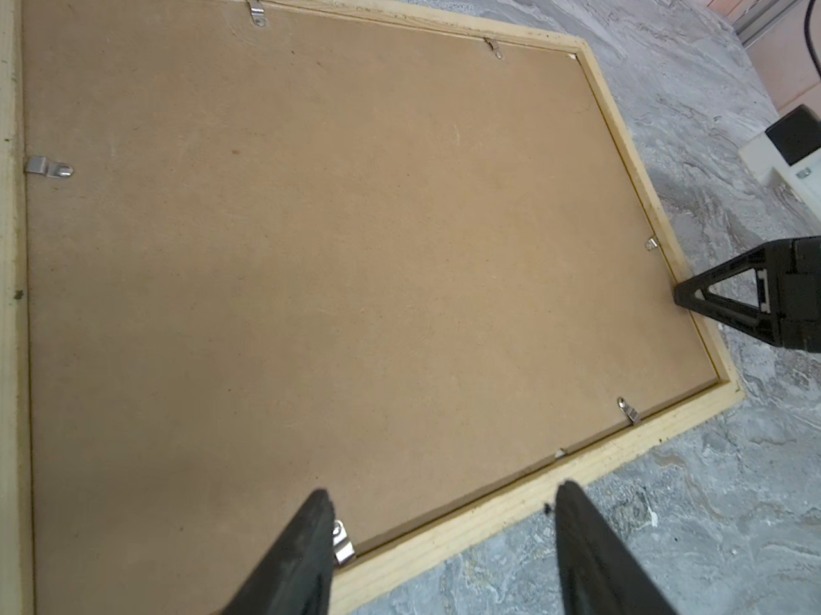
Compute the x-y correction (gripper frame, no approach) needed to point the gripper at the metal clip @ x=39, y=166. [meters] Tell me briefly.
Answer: It's 0.180 m to the left and 0.037 m up.
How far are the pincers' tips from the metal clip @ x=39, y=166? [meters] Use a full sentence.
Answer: The gap from the gripper tips to the metal clip @ x=39, y=166 is around 0.228 m.
